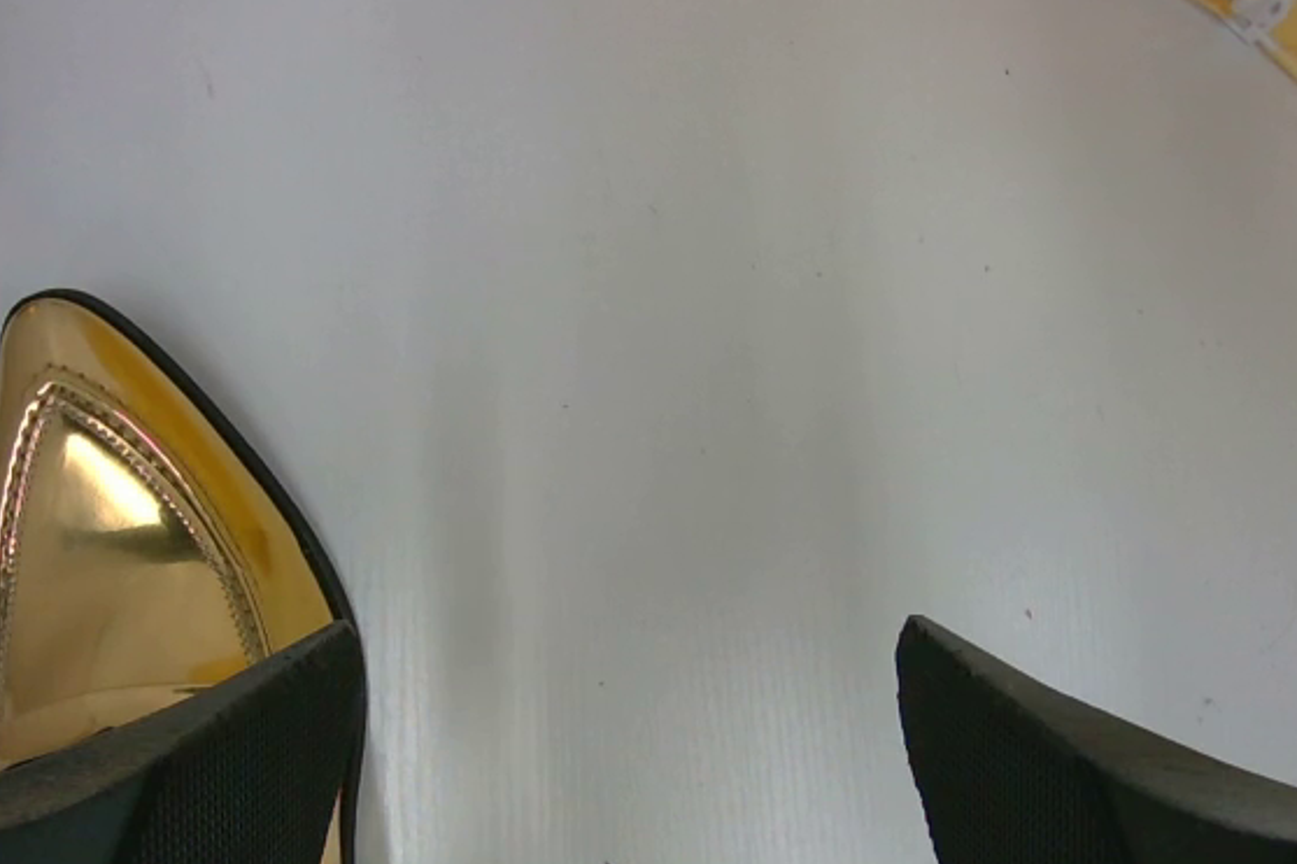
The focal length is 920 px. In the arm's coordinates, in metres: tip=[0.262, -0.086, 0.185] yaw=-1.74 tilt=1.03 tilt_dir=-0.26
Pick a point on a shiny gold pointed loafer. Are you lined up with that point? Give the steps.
Shiny gold pointed loafer: pixel (159, 567)
Spot straight below the gripper: (548, 651)
Offset right in the image ~ -0.116 m
Offset up in the image ~ 0.023 m
Image right, in the arm's axes = (cos(yaw), sin(yaw)) = (cos(-1.74), sin(-1.74)) = (-0.168, -0.986)
Image up, in the arm's axes = (-sin(yaw), cos(yaw)) = (0.986, -0.168)
Move = offset right * image right + offset up * image up = -0.116 * (-0.168, -0.986) + 0.023 * (0.986, -0.168) = (0.042, 0.111) m
Goal = tip + move = (0.262, -0.086) + (0.042, 0.111) = (0.304, 0.025) m
Distance to move = sqrt(0.042**2 + 0.111**2) = 0.119 m
Lined up (within 0.02 m)? 0.119 >= 0.02, so no
